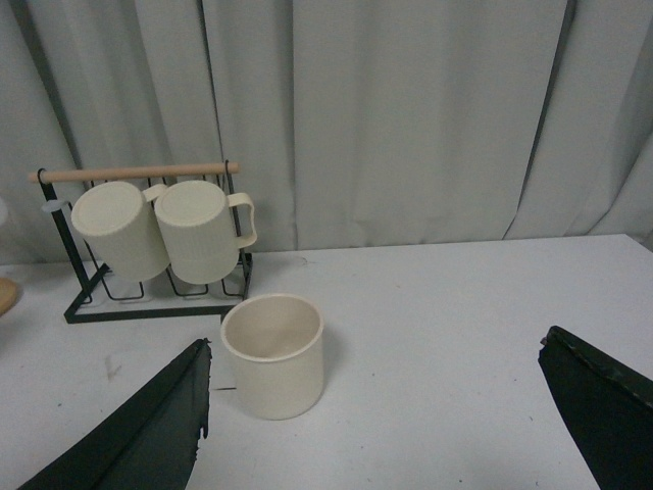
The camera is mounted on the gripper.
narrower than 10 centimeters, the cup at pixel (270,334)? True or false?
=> True.
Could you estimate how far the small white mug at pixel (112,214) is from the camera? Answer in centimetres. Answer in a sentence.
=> The small white mug at pixel (112,214) lies at roughly 42.6 centimeters from the camera.
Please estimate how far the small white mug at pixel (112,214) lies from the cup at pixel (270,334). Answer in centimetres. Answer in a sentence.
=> Measured point to point, the small white mug at pixel (112,214) and the cup at pixel (270,334) are 21.0 centimeters apart.
